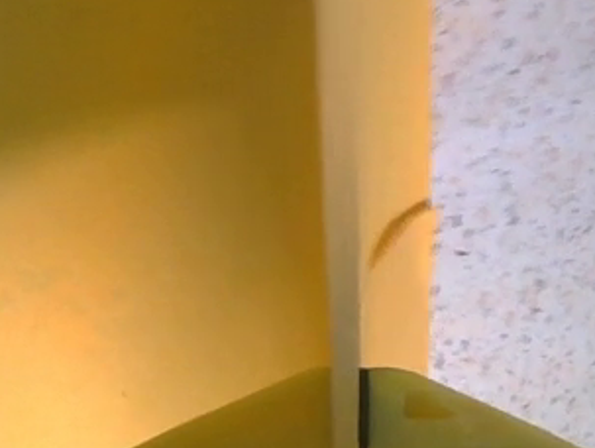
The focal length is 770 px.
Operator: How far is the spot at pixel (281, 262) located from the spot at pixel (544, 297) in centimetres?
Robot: 11 cm
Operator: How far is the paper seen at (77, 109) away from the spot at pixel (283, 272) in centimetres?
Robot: 6 cm
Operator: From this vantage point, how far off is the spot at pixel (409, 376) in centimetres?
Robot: 9 cm
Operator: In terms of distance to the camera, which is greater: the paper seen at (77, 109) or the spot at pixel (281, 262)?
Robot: The spot at pixel (281, 262)
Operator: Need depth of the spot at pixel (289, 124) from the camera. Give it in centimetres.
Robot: 15 cm
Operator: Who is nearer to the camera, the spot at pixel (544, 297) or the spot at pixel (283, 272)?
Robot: The spot at pixel (283, 272)
